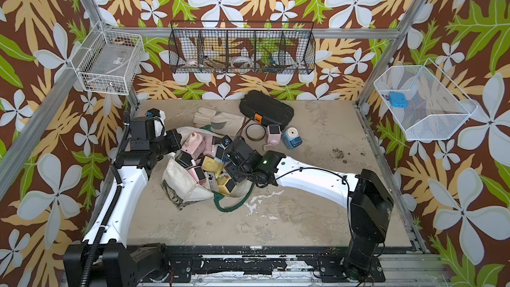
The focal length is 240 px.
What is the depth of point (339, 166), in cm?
100.6
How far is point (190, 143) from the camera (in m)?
0.83
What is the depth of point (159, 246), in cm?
66.2
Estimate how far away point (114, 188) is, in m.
0.50
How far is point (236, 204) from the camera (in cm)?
87.6
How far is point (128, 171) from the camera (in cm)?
53.6
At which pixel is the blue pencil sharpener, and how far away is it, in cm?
(292, 139), 100.7 cm
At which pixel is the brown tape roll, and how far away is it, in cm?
(255, 132), 109.2 cm
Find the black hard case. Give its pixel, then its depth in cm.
(278, 114), 109.5 cm
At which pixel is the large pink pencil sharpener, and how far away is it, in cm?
(193, 144), 84.5 cm
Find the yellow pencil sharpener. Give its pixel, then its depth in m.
(208, 163), 0.876 m
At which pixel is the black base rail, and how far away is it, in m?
(262, 263), 0.775 m
